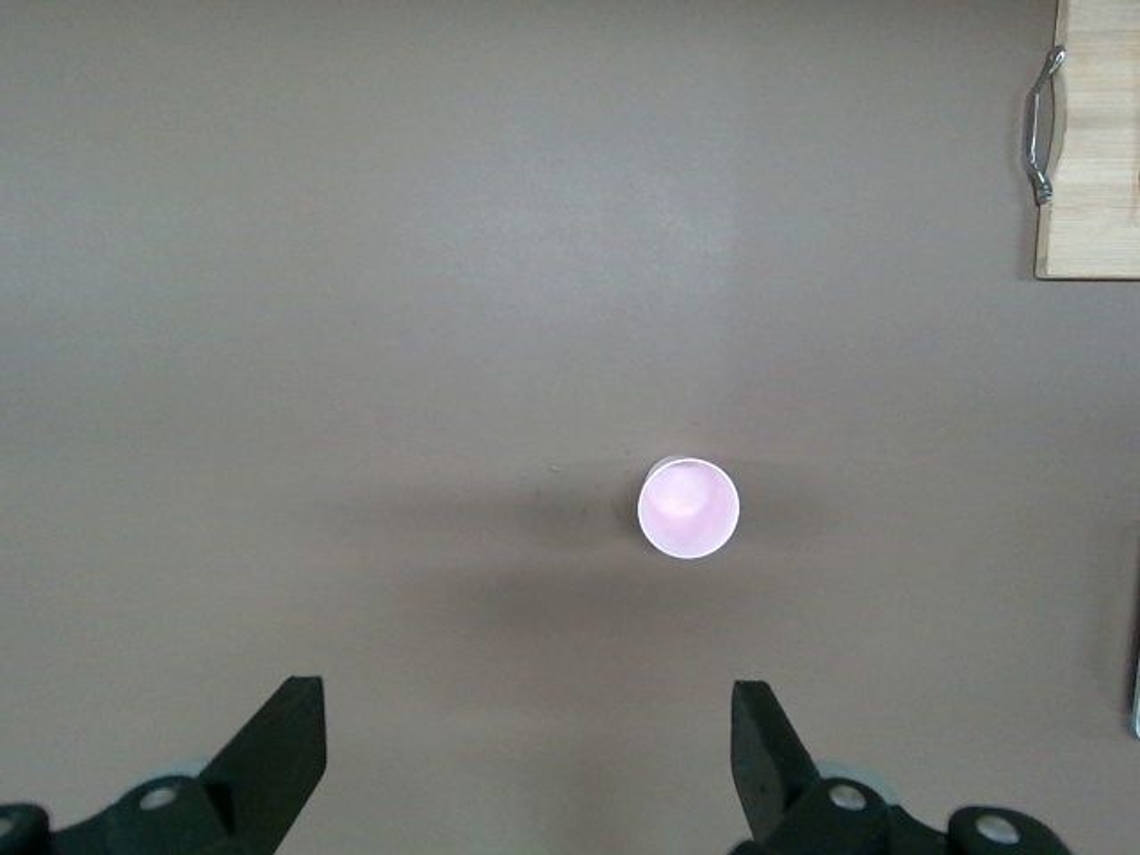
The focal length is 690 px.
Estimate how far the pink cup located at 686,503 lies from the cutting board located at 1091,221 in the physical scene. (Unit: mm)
roughly 396 mm
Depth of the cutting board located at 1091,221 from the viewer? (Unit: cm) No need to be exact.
roughly 55 cm
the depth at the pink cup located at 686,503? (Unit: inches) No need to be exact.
roughly 23 in
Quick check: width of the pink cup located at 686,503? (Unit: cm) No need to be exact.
roughly 8 cm
